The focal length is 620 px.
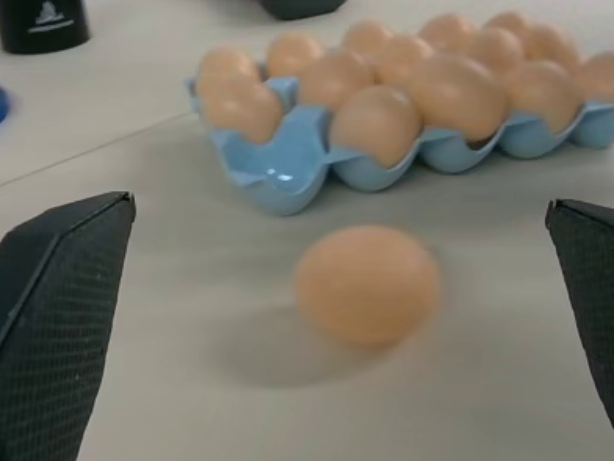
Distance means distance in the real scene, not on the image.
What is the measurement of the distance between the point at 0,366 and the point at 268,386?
0.484 feet

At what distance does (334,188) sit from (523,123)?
0.099m

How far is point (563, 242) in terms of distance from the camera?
0.102 metres

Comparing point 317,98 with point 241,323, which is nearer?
point 241,323

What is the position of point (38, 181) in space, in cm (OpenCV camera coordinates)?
(-14.8, -2.7, 33.3)

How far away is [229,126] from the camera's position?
309 millimetres

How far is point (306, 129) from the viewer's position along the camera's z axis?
0.300m

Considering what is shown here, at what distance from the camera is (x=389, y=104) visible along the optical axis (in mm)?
284

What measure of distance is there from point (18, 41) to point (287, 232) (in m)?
0.390

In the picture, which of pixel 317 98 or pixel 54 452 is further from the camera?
pixel 317 98

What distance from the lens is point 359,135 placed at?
0.928 ft

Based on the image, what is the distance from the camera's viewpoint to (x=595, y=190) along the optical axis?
303mm

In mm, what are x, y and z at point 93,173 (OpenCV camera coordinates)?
(-121, -32, 342)

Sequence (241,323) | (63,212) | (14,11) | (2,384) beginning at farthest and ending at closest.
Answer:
(14,11), (241,323), (63,212), (2,384)

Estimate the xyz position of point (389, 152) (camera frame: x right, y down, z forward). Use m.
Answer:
(0.038, -0.036, 0.285)

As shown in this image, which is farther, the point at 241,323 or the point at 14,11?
the point at 14,11

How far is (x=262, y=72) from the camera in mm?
366

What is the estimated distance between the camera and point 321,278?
0.200m

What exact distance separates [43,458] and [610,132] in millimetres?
327

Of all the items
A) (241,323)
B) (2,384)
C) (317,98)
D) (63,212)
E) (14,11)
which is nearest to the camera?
(2,384)

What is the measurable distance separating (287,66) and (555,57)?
15.6cm

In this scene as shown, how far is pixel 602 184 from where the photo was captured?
30.9 centimetres

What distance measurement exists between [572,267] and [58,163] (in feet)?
1.037
